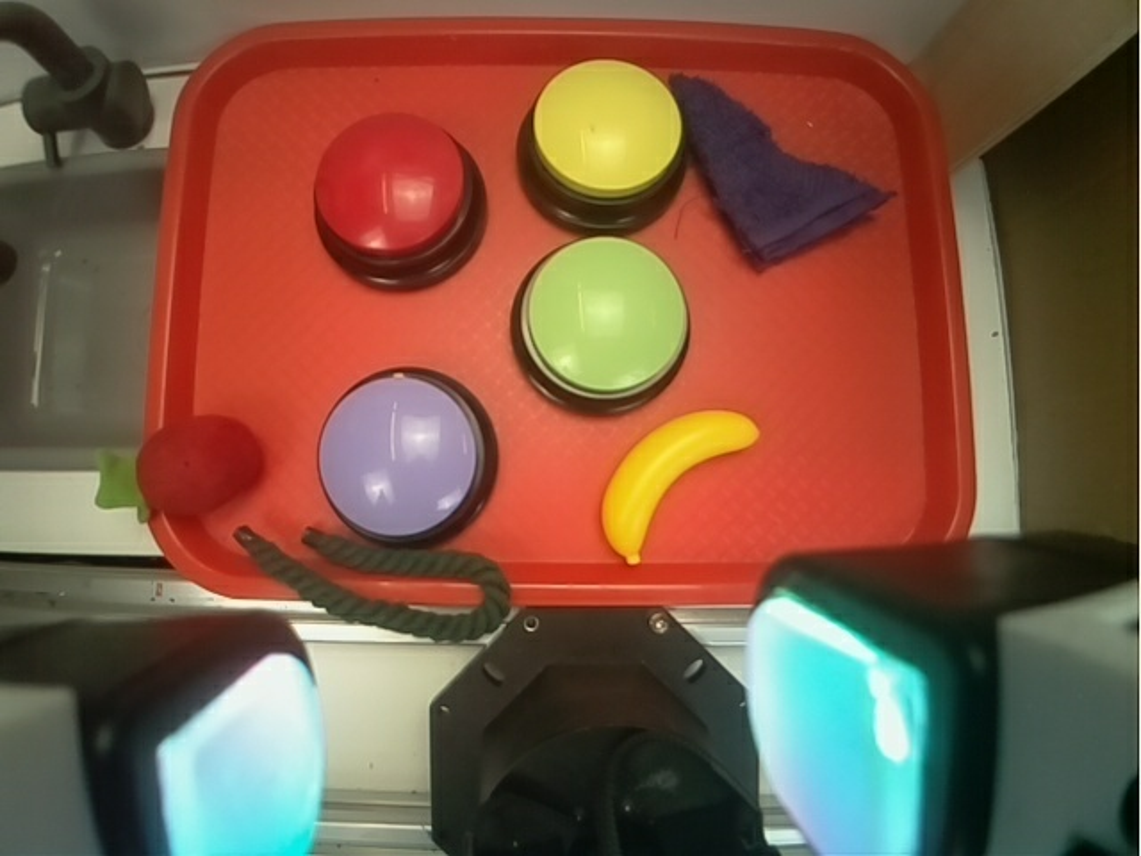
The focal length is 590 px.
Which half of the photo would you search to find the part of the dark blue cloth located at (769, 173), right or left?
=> right
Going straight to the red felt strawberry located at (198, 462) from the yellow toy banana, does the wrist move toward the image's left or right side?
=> left
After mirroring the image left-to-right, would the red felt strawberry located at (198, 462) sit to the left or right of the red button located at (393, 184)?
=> right
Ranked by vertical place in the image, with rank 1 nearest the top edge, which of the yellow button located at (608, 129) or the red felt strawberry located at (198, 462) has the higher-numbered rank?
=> the red felt strawberry
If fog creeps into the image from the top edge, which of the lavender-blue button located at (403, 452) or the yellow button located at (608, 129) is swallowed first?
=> the yellow button
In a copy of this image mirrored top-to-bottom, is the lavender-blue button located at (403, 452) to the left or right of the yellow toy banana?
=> left
